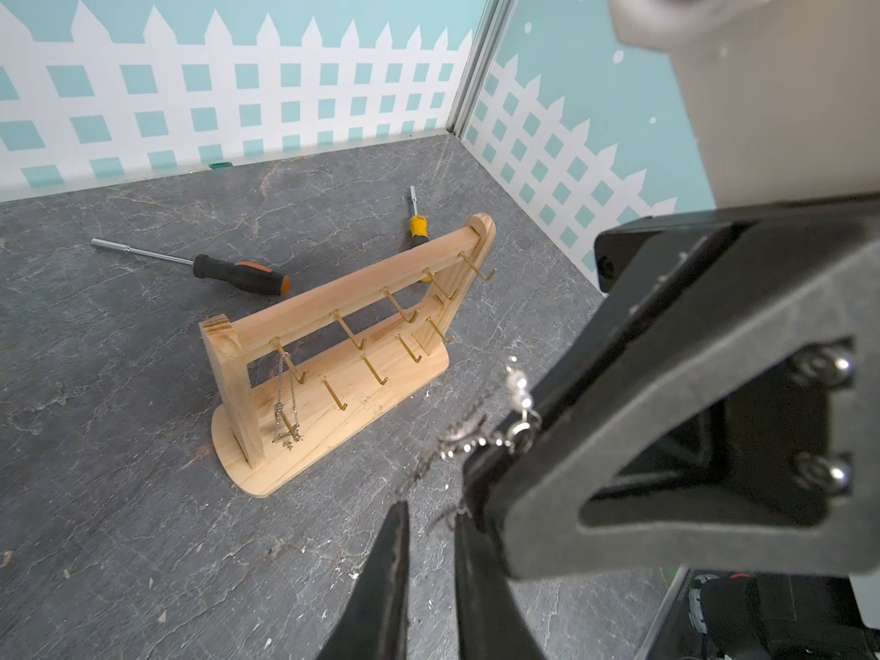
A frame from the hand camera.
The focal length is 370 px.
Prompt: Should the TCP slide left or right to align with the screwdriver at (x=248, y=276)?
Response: Left

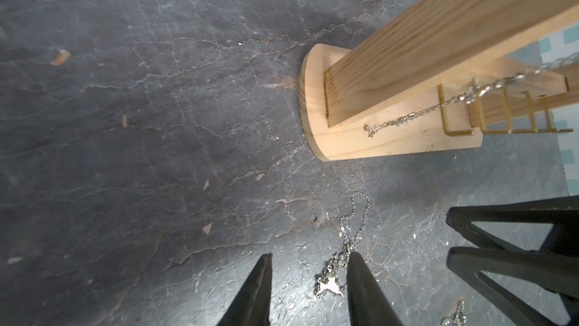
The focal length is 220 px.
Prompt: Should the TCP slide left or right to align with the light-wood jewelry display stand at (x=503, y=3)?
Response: Right

